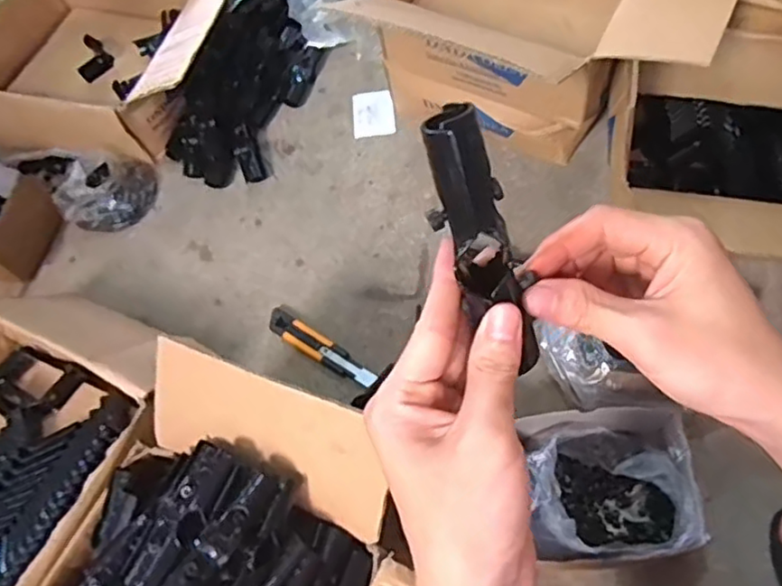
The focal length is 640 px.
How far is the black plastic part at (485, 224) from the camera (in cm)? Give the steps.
Edges: (434, 114), (525, 374)
Physical size ≈ 12.6 cm
Apparent size = √((525 - 434)² + (374 - 114)²) = 275 px
Distance from the camera = focal length × physical size / apparent size = 640 × 12.6 / 275 = 29.3 cm
